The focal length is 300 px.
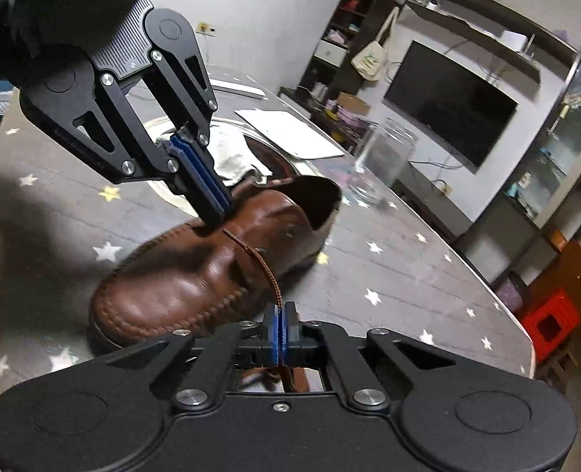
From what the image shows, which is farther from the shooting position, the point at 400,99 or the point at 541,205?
the point at 400,99

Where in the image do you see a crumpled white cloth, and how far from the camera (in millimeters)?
(236,159), 389 millimeters

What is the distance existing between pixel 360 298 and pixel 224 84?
2.045 ft

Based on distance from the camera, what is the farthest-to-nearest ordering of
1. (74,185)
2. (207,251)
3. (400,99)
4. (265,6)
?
(400,99)
(265,6)
(74,185)
(207,251)

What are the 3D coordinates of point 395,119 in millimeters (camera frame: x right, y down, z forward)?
(916, -1007, 2368)

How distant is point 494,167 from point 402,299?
210.6 cm

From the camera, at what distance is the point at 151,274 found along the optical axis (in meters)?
0.184

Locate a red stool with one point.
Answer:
(550, 318)

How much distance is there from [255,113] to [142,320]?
559 mm

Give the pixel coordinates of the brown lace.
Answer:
[262,264]

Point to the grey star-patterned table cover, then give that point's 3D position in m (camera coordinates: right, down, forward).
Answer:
[402, 257], at (0.168, 0.032, 0.430)

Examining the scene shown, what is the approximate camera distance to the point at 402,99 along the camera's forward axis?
2.254m

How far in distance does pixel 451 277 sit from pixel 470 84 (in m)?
2.118

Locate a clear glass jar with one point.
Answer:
[386,159]

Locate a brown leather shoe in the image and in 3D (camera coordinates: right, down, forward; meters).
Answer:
(184, 273), at (-0.071, 0.025, 0.192)

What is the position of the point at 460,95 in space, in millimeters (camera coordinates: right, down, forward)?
(1320, -1078, 1876)

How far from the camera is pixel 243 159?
15.33 inches

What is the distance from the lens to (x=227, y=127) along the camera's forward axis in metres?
0.482

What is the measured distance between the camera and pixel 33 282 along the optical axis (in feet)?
0.560

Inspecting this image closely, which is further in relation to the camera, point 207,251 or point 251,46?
point 251,46

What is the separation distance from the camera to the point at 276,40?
214.5 cm

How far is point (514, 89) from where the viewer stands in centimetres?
156.4

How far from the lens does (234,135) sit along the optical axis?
1.535ft
